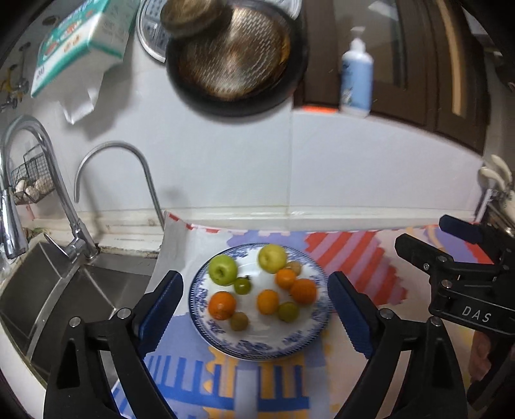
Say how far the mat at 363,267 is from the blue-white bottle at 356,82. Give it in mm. 339 mm
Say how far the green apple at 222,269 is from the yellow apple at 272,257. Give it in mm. 79 mm
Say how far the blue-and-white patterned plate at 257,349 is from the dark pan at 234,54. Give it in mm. 391 mm
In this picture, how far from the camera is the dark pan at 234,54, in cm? 20.4 cm
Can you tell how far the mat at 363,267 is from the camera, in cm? 32.3 cm
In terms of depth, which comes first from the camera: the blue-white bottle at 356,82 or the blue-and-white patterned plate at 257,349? The blue-and-white patterned plate
